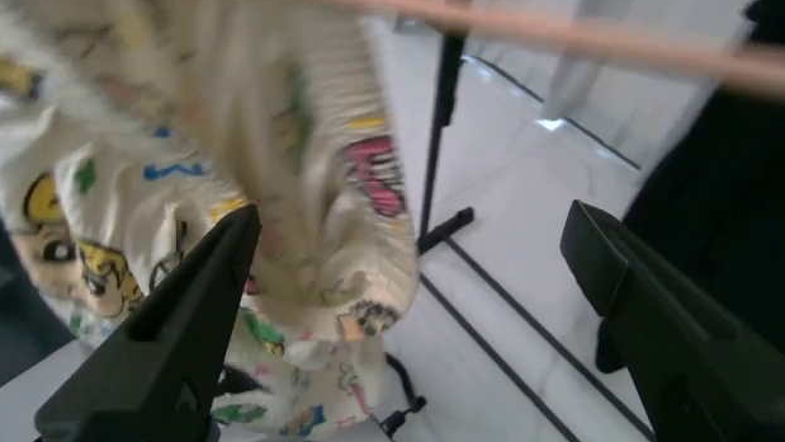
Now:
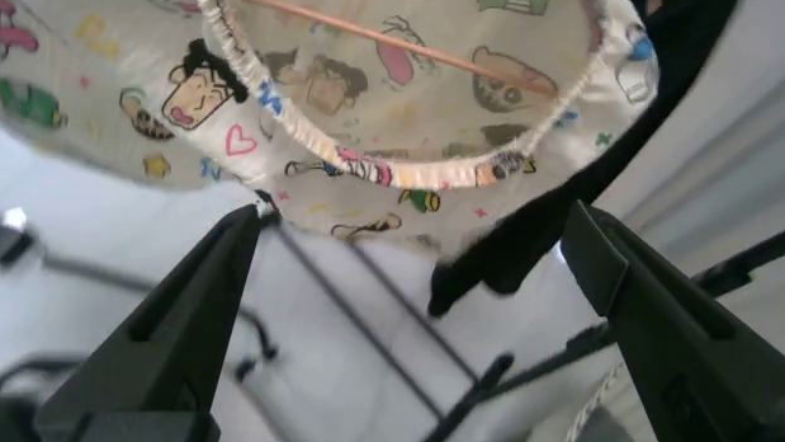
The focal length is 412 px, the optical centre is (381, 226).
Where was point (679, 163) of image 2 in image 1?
out of view
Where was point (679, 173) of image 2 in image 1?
out of view
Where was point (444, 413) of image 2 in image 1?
out of view
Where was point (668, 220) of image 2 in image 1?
out of view
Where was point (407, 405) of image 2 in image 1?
out of view
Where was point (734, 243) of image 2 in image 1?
out of view
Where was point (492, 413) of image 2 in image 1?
out of view
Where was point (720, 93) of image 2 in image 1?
out of view
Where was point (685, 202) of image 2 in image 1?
out of view
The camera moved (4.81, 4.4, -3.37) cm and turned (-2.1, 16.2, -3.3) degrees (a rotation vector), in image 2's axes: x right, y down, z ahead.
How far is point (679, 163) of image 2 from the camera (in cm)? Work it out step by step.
Match in image 1: out of view, so can't triangulate
Estimated depth ≈ 109.7 cm
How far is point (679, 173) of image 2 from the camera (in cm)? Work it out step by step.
Match in image 1: out of view, so can't triangulate
Estimated depth ≈ 110.1 cm
